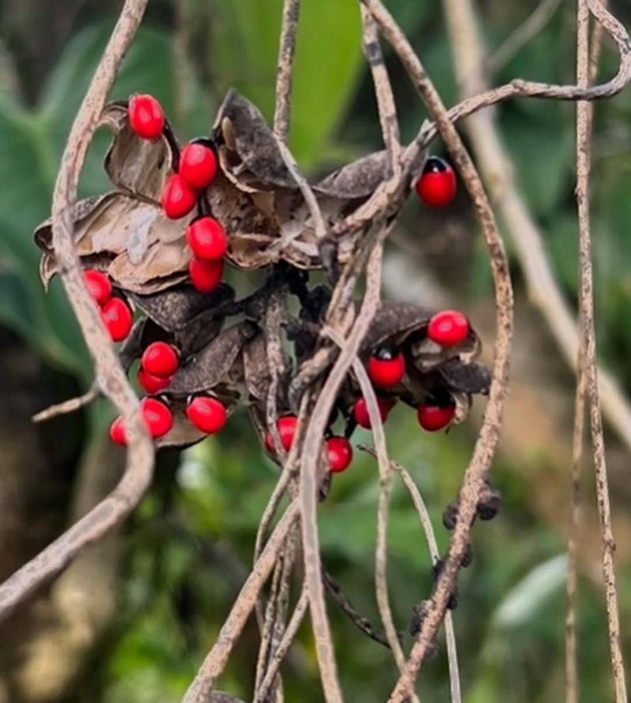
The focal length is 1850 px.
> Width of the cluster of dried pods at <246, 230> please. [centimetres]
5.5 cm.
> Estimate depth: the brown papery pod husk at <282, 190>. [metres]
0.261 m.
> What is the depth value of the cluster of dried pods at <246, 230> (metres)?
0.266 m.
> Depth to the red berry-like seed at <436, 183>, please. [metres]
0.261 m.
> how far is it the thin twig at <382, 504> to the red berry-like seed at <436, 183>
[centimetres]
5.4 cm.
